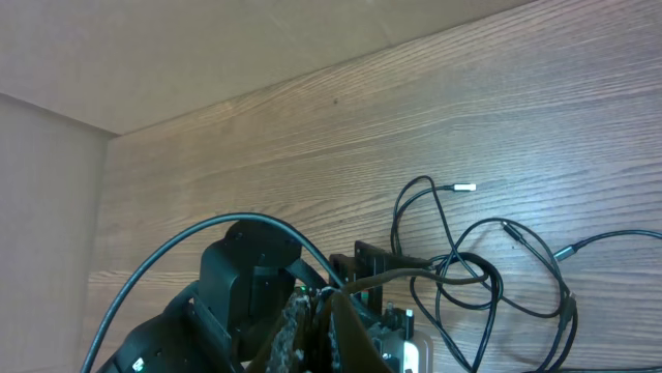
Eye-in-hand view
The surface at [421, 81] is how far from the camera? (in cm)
I'd estimate 53.7 cm.
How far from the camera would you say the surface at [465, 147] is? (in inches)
About 19.0 in.
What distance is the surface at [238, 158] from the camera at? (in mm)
Depth: 705 mm.
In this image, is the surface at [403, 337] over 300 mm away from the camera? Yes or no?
no
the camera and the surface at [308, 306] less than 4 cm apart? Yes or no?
no
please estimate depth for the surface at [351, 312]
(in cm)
7.8 cm, roughly.
